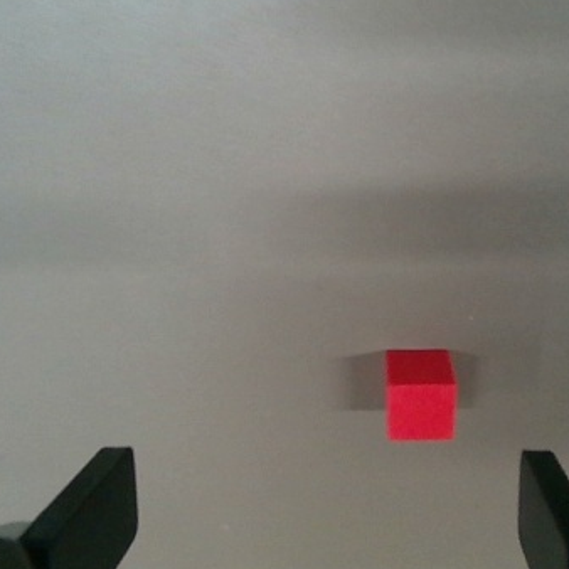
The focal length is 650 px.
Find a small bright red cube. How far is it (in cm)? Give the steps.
Pixel: (423, 389)
Endpoints: (421, 350), (421, 440)
Apparent size = 440 - 350 = 90 px
Actual size ≈ 4.6 cm
Depth = focal length · actual size / apparent size = 650 · 4.6 / 90 = 33.2 cm
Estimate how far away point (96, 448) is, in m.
0.379
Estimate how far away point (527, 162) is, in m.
0.320
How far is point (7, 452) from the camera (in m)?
0.380
